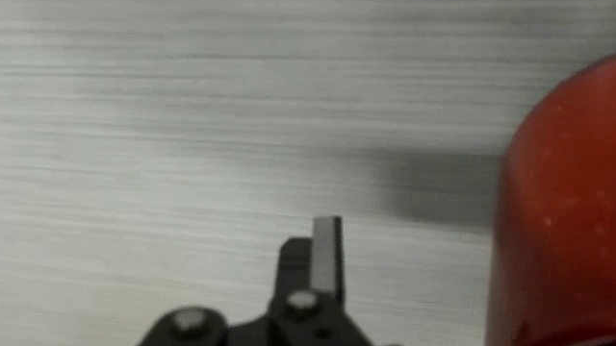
the depth at the spot at pixel 412,103?
1. 0.09 m
2. 0.37 m
3. 0.18 m
3
Give me the depth of the spot at pixel 464,234.
1. 0.21 m
2. 0.14 m
3. 0.09 m
1
Tell me how much more distant the spot at pixel 30,74 is than the spot at pixel 568,337.
1. 0.20 m
2. 0.11 m
3. 0.03 m
4. 0.06 m
2
